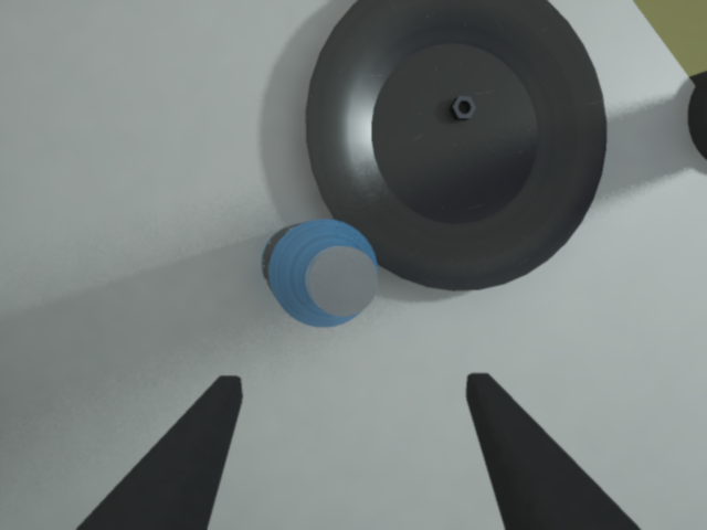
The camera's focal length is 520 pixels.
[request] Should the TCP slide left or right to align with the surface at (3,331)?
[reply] left
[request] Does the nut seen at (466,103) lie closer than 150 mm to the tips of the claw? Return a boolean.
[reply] False
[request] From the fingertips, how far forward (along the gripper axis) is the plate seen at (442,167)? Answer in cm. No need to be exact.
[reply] 27
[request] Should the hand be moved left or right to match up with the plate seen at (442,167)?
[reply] right
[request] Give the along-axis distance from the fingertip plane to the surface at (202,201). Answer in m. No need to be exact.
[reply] 0.23
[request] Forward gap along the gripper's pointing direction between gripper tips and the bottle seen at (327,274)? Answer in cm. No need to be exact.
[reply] 8
